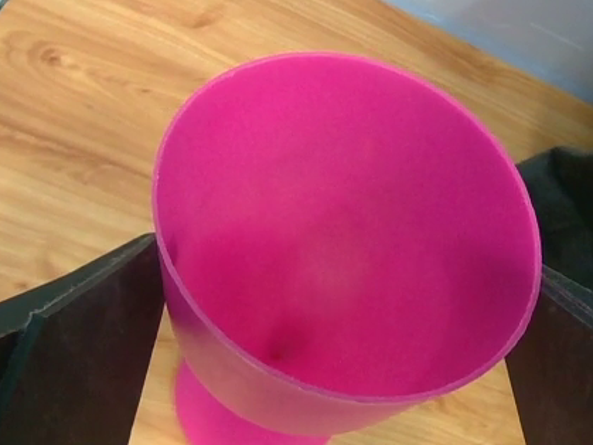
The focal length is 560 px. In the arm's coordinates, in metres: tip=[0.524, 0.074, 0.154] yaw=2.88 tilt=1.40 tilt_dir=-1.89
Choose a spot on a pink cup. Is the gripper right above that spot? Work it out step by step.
Pink cup: at (347, 231)
Spot straight below the gripper: (297, 290)
Error right in the picture ≈ 0.008 m
Error up in the picture ≈ 0.012 m
Picture right, in the arm's axes = (cos(yaw), sin(yaw)) = (cos(2.88), sin(2.88)) = (-0.966, 0.259)
Picture up, in the arm's axes = (-sin(yaw), cos(yaw)) = (-0.259, -0.966)
Move = error right × picture right + error up × picture up = 0.008 × (-0.966, 0.259) + 0.012 × (-0.259, -0.966) = (-0.011, -0.010) m
Target = tip + move = (0.524, 0.074) + (-0.011, -0.010) = (0.513, 0.064) m
Length of the move = √((-0.011)² + (-0.010)²) = 0.015 m
Lined up (within 0.02 m)? 0.015 < 0.02, so yes
